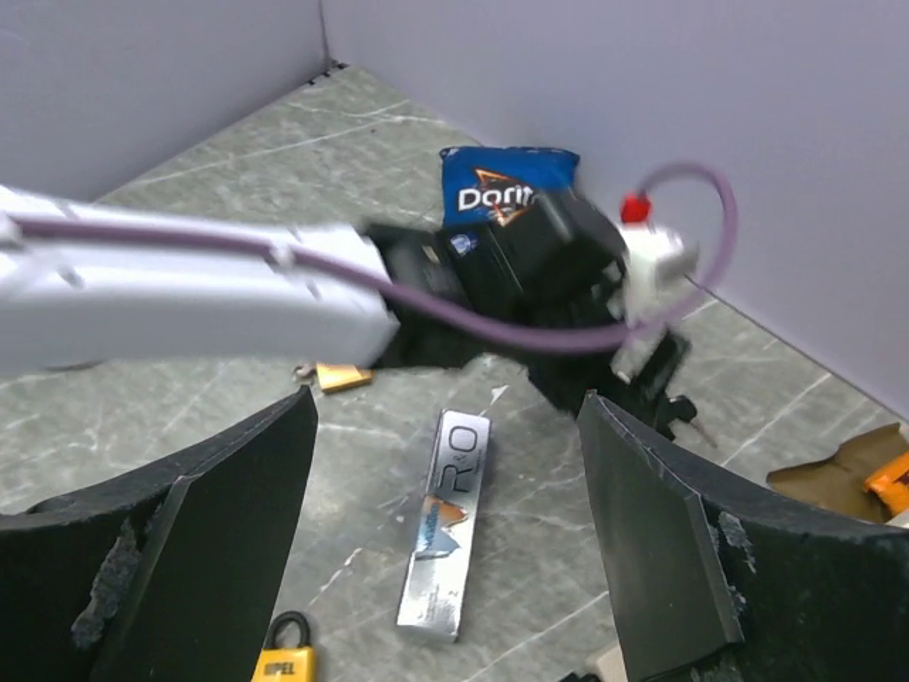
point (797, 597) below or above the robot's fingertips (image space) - below
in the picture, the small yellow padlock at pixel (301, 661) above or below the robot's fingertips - below
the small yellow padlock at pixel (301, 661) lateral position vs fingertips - left: 0.12 m
